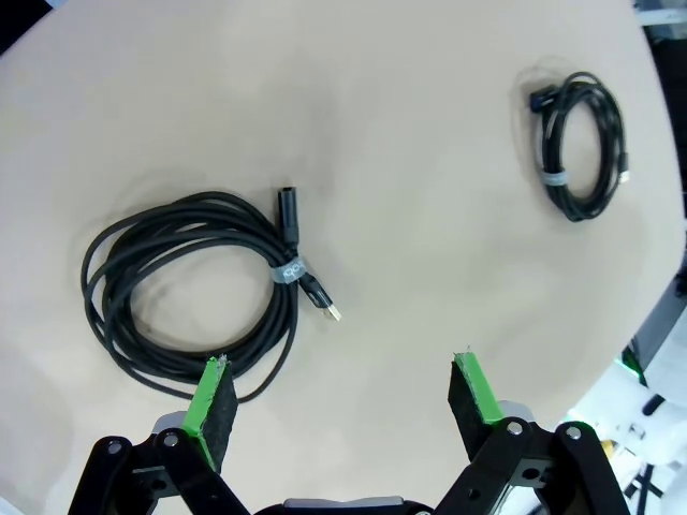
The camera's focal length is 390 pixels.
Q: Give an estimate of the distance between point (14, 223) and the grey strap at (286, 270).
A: approximately 174 mm
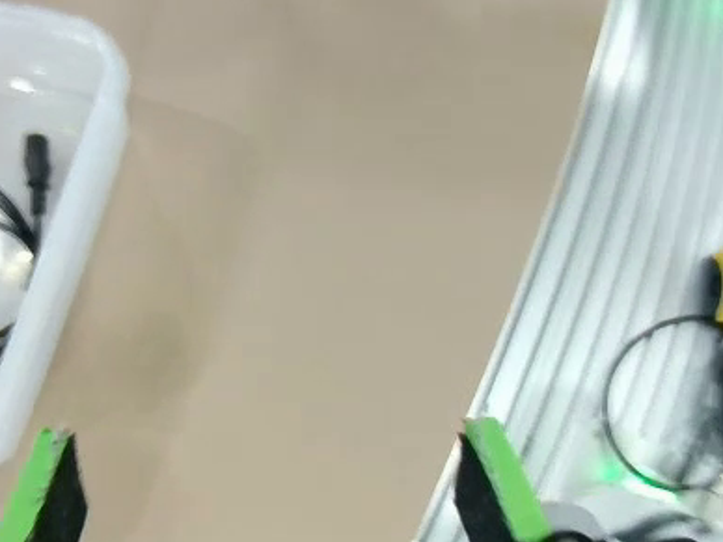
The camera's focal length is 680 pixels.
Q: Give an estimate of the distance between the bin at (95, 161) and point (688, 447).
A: approximately 647 mm
